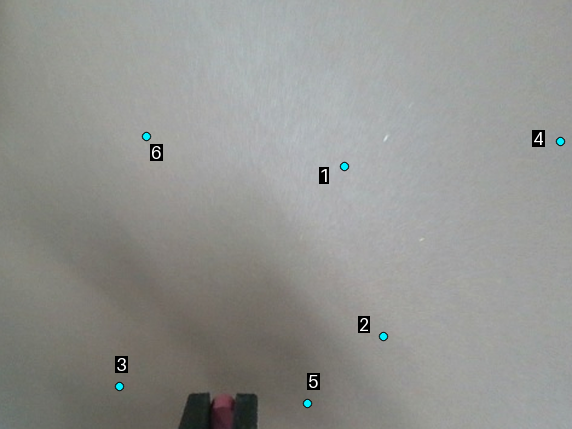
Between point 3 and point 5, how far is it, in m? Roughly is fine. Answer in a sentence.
A straight line from point 5 to point 3 would be 0.09 metres long.
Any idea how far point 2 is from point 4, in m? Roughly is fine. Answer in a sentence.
A straight line from point 2 to point 4 would be 0.12 metres long.
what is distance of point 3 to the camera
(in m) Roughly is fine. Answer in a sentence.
From the look of it, point 3 is 0.22 metres from the camera.
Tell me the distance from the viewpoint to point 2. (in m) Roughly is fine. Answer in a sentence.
Along the camera's viewing axis, point 2 is 0.22 metres out.
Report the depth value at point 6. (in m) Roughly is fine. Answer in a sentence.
In camera coordinates, point 6 has a depth of 0.21 metres.
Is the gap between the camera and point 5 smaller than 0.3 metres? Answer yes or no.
Yes
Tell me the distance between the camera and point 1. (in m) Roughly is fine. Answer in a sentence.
Relative to the camera, point 1 sits at a depth of 0.22 metres.
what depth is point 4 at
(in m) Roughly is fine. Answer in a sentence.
Point 4 has a depth from the camera of 0.22 metres.
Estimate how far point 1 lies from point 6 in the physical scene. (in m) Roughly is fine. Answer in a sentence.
The distance separating point 6 and point 1 is roughly 0.09 metres.
